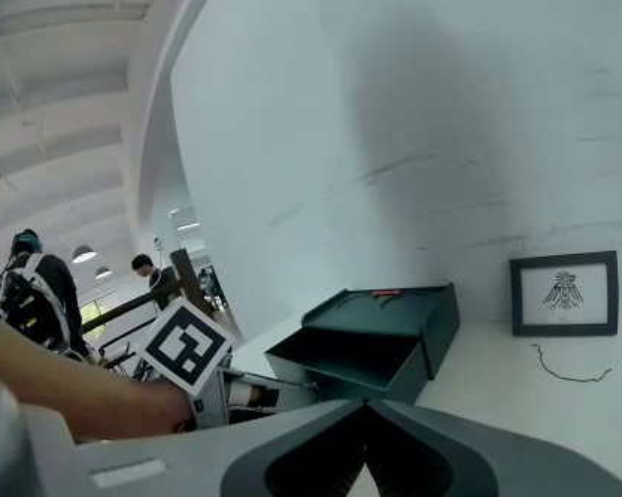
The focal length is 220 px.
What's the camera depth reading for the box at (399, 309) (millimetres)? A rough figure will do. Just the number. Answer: 312
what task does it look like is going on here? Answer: opening or closing a drawer
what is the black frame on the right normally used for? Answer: it's used to display a picture or artwork.
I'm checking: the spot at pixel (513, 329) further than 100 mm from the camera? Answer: yep
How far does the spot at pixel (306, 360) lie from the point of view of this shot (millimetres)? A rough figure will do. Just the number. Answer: 370
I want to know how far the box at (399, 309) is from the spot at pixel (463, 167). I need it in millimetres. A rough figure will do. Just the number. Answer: 231
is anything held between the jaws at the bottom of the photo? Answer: no, there's nothing to be seen between the jaws.
